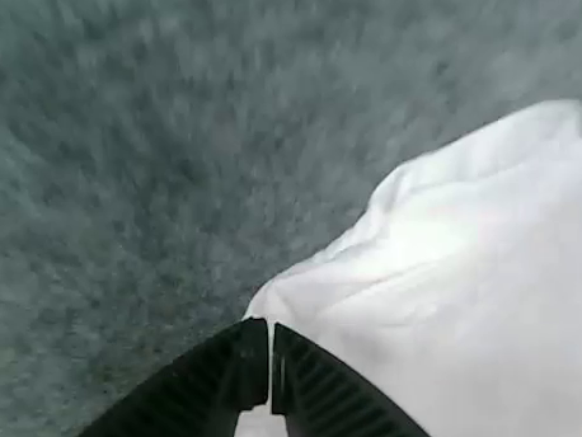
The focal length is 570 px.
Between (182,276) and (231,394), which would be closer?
(231,394)

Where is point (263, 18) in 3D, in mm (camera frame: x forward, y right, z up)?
(156, -7, 53)

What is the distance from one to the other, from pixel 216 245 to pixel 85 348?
48 mm

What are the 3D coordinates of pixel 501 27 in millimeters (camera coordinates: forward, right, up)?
(160, 58, 53)

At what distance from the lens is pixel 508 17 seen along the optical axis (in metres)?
0.16

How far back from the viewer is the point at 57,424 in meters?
0.17

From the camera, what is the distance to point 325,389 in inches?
4.23

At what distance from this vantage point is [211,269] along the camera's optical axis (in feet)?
0.54

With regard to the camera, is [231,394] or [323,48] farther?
[323,48]

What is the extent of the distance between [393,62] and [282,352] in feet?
0.28

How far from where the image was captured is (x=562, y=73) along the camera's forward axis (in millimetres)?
163

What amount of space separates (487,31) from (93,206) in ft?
0.39

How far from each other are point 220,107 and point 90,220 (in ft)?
0.16

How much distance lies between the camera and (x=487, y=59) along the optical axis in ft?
0.53

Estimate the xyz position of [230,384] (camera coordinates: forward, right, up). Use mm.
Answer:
(110, -12, -32)

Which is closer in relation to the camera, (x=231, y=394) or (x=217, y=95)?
(x=231, y=394)

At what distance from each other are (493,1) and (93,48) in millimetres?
109

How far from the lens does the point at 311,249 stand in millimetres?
166

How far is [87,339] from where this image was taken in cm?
16.6

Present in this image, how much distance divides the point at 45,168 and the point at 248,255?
60 mm

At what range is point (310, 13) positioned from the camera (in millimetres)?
157
